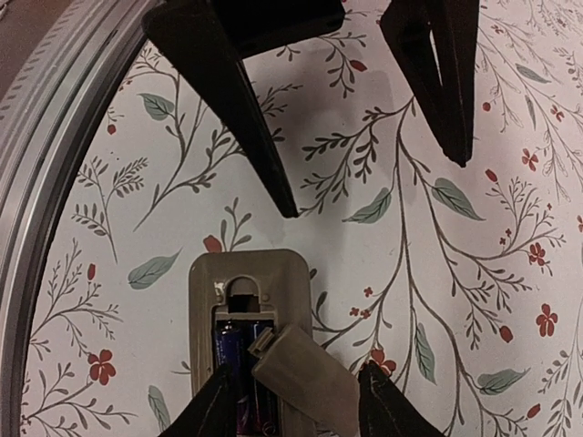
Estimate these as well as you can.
[request] the depth at pixel column 454, row 308, in centimetres? Round it. Tell me briefly.
[reply] Roughly 12 cm.
[request] Between pixel column 210, row 413 and pixel column 63, row 349, what's closest to the camera? Answer in a sentence.
[reply] It's pixel column 210, row 413.
[request] Is it more than 5.9 cm from the camera to pixel column 347, row 263? Return a boolean.
[reply] true
[request] Can you estimate how far pixel column 454, row 308 is from pixel column 347, row 263, in centimetres? Round it. Tell me briefly.
[reply] Roughly 5 cm.
[request] Camera distance of pixel column 140, row 240, in centimetres? Round it. Tell me briefly.
[reply] 14 cm, roughly.
